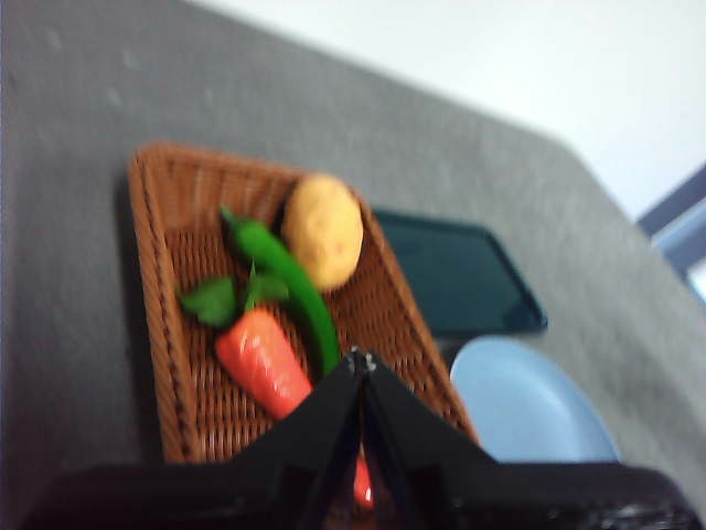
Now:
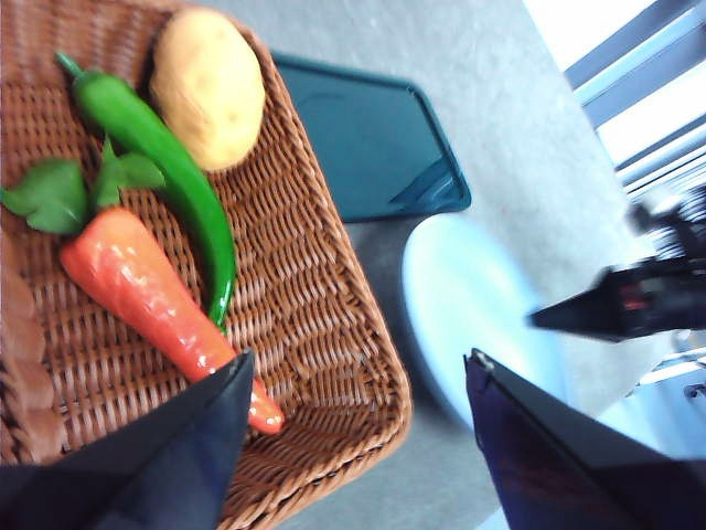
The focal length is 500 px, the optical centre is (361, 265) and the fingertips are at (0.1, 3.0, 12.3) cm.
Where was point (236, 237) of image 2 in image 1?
[339, 342]
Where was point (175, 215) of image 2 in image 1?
[294, 322]
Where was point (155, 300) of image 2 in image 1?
[281, 379]
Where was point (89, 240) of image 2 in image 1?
[239, 331]
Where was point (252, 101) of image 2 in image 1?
[354, 238]
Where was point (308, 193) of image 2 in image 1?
[397, 306]
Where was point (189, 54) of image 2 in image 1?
[310, 206]
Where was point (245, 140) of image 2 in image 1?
[348, 267]
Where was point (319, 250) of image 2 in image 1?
[407, 351]
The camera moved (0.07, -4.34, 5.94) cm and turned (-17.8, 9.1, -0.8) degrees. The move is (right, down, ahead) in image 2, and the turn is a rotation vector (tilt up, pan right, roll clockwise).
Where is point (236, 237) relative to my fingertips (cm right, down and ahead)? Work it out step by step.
In image 1: (339, 342)
Lens distortion: small
Without the rotation = (339, 342) rotated by (17.8, -9.1, 0.8) degrees = (257, 184)
Shift in y = 184 − 237 = -53 px
Pixels from centre = 184 − 265 = -81 px
Depth = (focal length × move down − pixels from centre × move ahead) / shift = (500 × (-4.34) − (-81) × 5.94) / (-53) = (-2170 − (-481.14)) / (-53) = -1688.86 / (-53) = 31.9 cm
Right of the camera = (x − centre x) × depth / focal length = (236 − 361) × 31.9 / 500 = -8.0 cm
Down from the camera = (y − centre y) × depth / focal length = (237 − 265) × 31.9 / 500 = -1.8 cm
Offset = (right, down, depth) − fingertips = (-8.0, -1.8, 31.9) − (0.1, 3.0, 12.3) = (-8.1, -4.8, 19.6) cm
Would the fingertips close on that exact spot? no
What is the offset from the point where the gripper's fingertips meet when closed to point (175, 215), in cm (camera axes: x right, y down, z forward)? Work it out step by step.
In image 1: (294, 322)
Lens distortion: small
Without the rotation = (294, 322) rotated by (17.8, -9.1, 0.8) degrees = (209, 162)
Shift in y = 162 − 215 = -53 px
Pixels from centre = 162 − 265 = -103 px
Depth = (focal length × move down − pixels from centre × move ahead) / shift = (500 × (-4.34) − (-103) × 5.94) / (-53) = (-2170 − (-611.82)) / (-53) = -1558.18 / (-53) = 29.4 cm
Right of the camera = (x − centre x) × depth / focal length = (175 − 361) × 29.4 / 500 = -10.9 cm
Down from the camera = (y − centre y) × depth / focal length = (215 − 265) × 29.4 / 500 = -2.9 cm
Offset = (right, down, depth) − fingertips = (-10.9, -2.9, 29.4) − (0.1, 3.0, 12.3) = (-11.0, -5.9, 17.1) cm
Would the fingertips close on that exact spot? no
